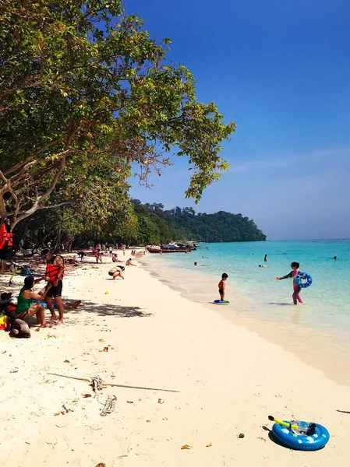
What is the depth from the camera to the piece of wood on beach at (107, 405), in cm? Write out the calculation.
Opposite edges: (114, 395), (104, 416)
Real size parallel to the image plane ≈ 27.4 cm
Apparent size = √((114 - 104)² + (416 - 395)²) = 23 px
Focal length ≈ 340 px
Depth = focal length · real size / apparent size = 340 · 27.4 / 23 = 405.0 cm
